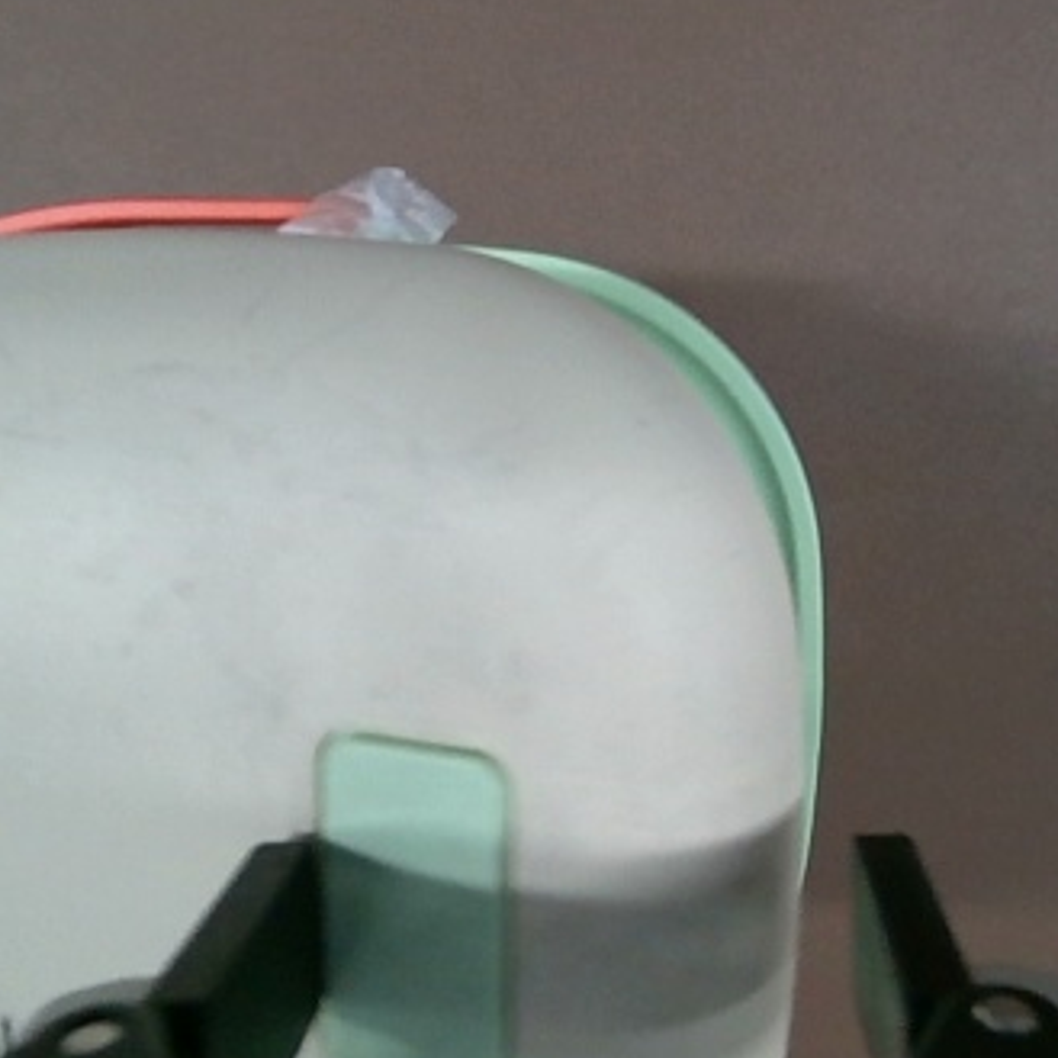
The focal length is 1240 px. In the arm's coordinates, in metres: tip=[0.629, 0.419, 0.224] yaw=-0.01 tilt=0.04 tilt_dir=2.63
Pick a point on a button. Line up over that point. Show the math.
Button: pixel (413, 911)
Going straight down, the gripper lands at: (599, 852)
Offset right in the image ≈ -0.020 m
Offset up in the image ≈ 0.000 m
Image right, in the arm's axes = (cos(yaw), sin(yaw)) = (cos(-0.01), sin(-0.01)) = (1.000, -0.010)
Image up, in the arm's axes = (-sin(yaw), cos(yaw)) = (0.010, 1.000)
Move = offset right × image right + offset up × image up = -0.020 × (1.000, -0.010) + 0.000 × (0.010, 1.000) = (-0.020, 0.000) m
New position = tip + move = (0.629, 0.419) + (-0.020, 0.000) = (0.609, 0.419) m
Distance to move = √((-0.020)² + 0.000²) = 0.02000 m
Lined up before moving (within 0.02 m)? 0.02000 ≥ 0.02, so no
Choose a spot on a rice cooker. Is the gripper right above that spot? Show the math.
Rice cooker: pixel (249, 683)
Going straight down, the gripper lands at: (599, 852)
Offset right in the image ≈ -0.038 m
Offset up in the image ≈ 0.026 m
Image right, in the arm's axes = (cos(yaw), sin(yaw)) = (cos(-0.01), sin(-0.01)) = (1.000, -0.010)
Image up, in the arm's axes = (-sin(yaw), cos(yaw)) = (0.010, 1.000)
Move = offset right × image right + offset up × image up = -0.038 × (1.000, -0.010) + 0.026 × (0.010, 1.000) = (-0.038, 0.026) m
New position = tip + move = (0.629, 0.419) + (-0.038, 0.026) = (0.591, 0.445) m
Distance to move = √((-0.038)² + 0.026²) = 0.046 m
Lined up (within 0.02 m)? 0.046 ≥ 0.02, so no
